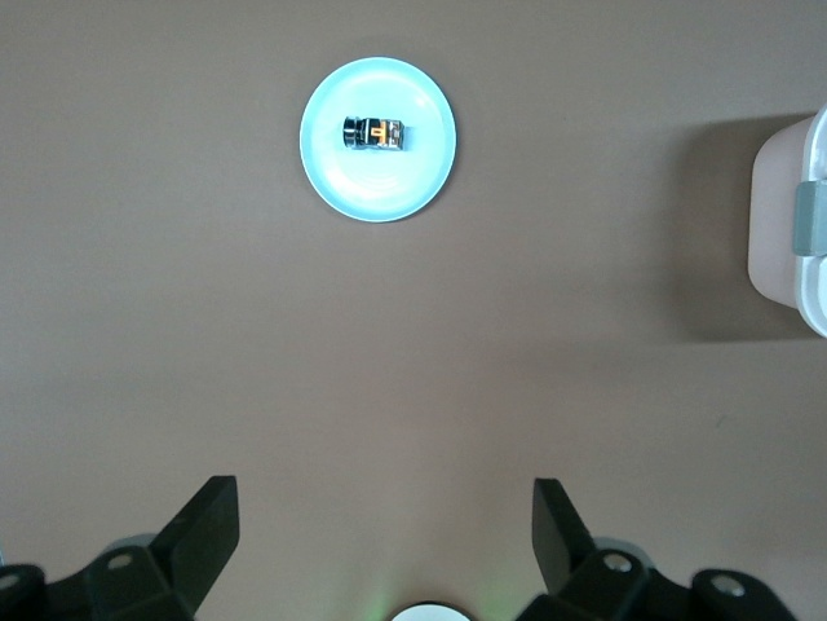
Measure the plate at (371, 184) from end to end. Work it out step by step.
True size: about 18.7 cm
Opposite edges: (377, 57), (377, 221)
Apparent size = 221 - 57 = 164 px
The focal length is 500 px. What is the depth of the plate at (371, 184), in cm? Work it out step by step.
Distance = focal length * true size / apparent size = 500 * 18.7 / 164 = 57.0 cm
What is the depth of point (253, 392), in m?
0.677
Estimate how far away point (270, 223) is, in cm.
63.3
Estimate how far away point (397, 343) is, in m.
0.647
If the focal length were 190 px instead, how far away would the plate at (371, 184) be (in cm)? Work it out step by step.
Distance = focal length * true size / apparent size = 190 * 18.7 / 164 = 21.7 cm
